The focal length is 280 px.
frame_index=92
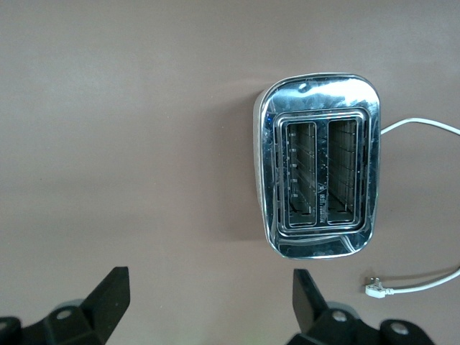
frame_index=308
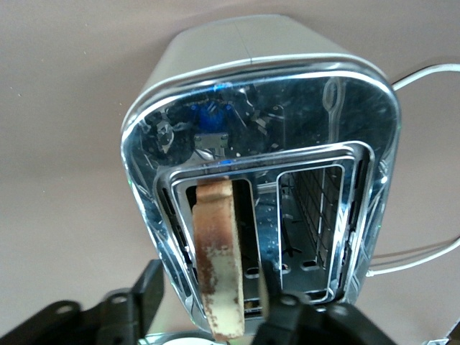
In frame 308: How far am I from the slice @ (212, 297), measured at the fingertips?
0.013 m
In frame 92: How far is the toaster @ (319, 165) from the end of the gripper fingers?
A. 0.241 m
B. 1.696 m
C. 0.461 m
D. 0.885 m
A
